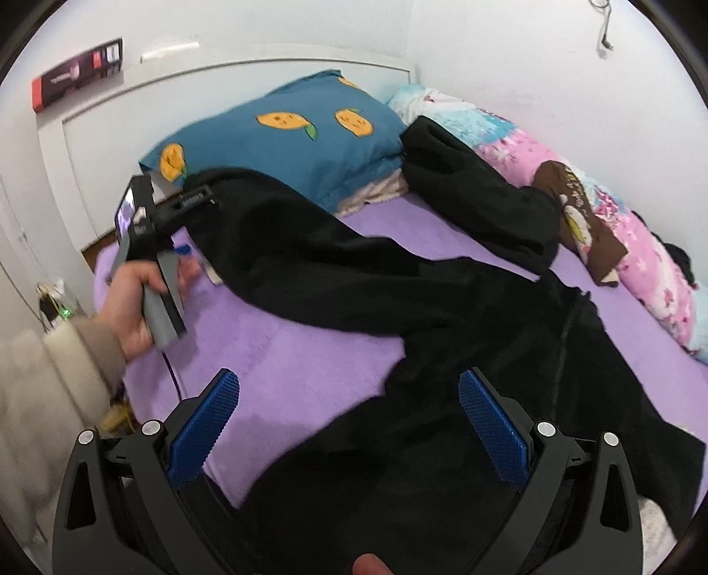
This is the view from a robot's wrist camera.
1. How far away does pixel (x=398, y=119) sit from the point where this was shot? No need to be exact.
Approx. 62 cm.
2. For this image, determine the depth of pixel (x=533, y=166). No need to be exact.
Approx. 68 cm.
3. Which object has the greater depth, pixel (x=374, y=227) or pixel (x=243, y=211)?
Pixel (x=374, y=227).
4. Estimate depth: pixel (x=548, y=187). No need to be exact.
Approx. 64 cm.
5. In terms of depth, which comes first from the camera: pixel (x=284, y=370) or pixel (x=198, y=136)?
Pixel (x=284, y=370).
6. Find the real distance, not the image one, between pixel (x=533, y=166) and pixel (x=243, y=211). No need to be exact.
Approx. 89 cm.
